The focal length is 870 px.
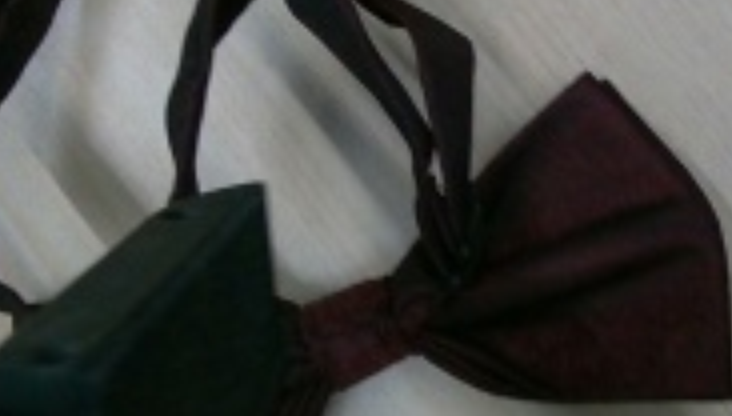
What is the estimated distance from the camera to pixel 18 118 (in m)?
0.170

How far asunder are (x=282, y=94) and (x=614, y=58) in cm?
6.0

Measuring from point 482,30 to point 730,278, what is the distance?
0.064m

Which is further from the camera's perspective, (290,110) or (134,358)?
(290,110)

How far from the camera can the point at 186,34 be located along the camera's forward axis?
164 mm

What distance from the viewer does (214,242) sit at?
8.7cm

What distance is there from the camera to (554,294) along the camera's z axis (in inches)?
5.93

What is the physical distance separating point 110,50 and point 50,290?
0.146 feet

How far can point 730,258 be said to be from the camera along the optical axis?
15.0cm

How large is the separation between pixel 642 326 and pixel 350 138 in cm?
6.2

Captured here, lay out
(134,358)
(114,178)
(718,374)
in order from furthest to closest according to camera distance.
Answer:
(114,178) > (718,374) > (134,358)

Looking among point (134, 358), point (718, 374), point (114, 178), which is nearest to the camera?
point (134, 358)

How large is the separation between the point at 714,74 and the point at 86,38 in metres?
0.113

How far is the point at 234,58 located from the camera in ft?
0.535

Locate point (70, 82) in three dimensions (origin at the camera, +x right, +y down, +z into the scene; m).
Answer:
(-0.052, -0.023, 0.168)

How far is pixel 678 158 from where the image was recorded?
15.0 centimetres

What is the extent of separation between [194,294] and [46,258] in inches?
3.84

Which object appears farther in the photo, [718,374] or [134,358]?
[718,374]

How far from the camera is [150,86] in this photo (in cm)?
16.6

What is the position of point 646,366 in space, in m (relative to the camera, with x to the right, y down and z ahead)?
(0.050, 0.028, 0.150)

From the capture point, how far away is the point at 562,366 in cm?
15.2

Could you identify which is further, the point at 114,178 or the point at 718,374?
the point at 114,178

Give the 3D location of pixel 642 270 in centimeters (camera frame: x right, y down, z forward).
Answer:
(4.9, 1.1, 14.8)
